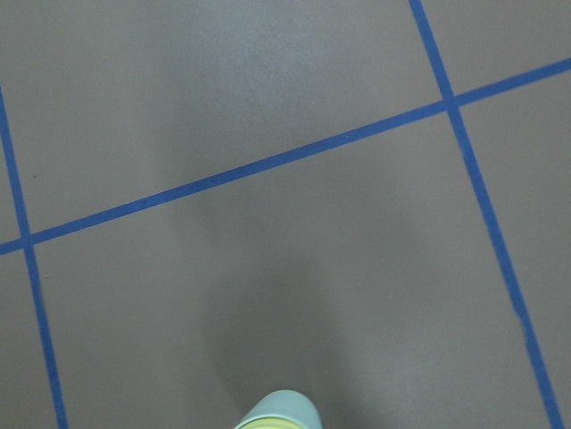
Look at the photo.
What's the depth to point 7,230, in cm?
Roughly 38.6 cm.

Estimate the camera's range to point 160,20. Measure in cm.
Point 160,20 sits about 38.9 cm away.

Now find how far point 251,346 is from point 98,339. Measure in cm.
roughly 13.9 cm

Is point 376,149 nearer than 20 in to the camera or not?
yep

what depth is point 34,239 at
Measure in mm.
Roughly 383 mm from the viewpoint.

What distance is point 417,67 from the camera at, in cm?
Roughly 36.0 cm.

